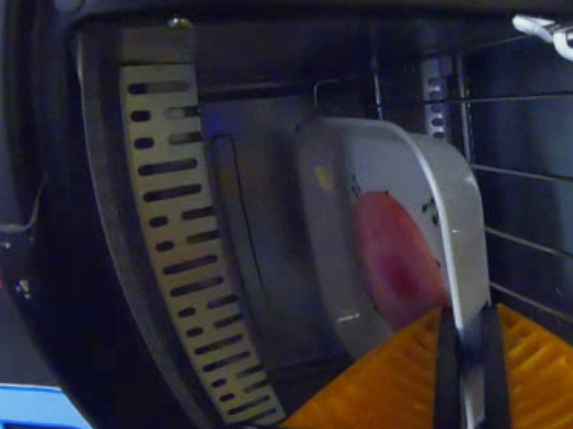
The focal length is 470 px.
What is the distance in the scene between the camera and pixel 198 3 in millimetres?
81

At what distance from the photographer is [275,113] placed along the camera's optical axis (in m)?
0.28

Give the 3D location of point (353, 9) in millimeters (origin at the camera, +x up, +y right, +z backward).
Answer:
(50, 12, -91)

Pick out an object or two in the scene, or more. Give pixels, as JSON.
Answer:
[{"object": "reddish food", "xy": [396, 265]}]

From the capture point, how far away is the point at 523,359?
4.25 inches

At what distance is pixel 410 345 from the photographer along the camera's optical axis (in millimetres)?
131

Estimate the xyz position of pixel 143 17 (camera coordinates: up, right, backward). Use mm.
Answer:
(40, -31, -82)

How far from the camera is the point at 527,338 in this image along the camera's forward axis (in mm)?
119

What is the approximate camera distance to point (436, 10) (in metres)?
0.09

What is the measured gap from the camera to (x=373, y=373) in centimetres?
11.6

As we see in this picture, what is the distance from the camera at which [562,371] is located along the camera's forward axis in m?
0.10
